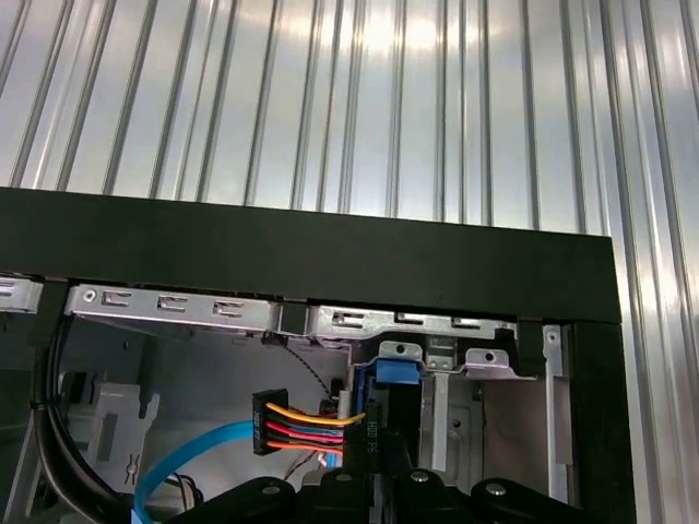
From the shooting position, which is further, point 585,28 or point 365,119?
point 585,28

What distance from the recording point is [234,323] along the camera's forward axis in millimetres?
166

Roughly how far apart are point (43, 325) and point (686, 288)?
0.435 meters

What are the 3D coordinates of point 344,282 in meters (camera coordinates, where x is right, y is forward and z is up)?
(-0.002, 0.165, -0.006)

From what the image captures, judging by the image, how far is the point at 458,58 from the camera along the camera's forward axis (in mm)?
403

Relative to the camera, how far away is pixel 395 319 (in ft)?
0.547

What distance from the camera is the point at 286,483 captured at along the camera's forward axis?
0.104m

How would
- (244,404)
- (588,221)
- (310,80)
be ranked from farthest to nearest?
(310,80) → (588,221) → (244,404)

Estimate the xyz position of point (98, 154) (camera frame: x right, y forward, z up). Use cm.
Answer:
(-21.9, 37.4, 9.8)

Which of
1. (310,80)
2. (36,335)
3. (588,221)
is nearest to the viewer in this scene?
(36,335)

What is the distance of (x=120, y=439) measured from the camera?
0.840 feet

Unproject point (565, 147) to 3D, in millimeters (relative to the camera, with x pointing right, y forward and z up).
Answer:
(192, 382, 106)

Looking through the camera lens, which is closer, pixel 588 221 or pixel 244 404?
pixel 244 404

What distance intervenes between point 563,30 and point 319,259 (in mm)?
400

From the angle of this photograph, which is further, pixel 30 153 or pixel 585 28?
pixel 585 28

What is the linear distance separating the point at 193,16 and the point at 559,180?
37.3 cm

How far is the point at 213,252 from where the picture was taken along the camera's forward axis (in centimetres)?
16.8

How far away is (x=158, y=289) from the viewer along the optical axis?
0.169 metres

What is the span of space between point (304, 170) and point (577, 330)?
0.875 feet

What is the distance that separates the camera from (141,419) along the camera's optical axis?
25.9 cm

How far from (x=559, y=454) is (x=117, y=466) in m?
0.239

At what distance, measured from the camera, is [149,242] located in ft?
0.552

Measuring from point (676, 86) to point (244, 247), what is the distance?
0.444 m
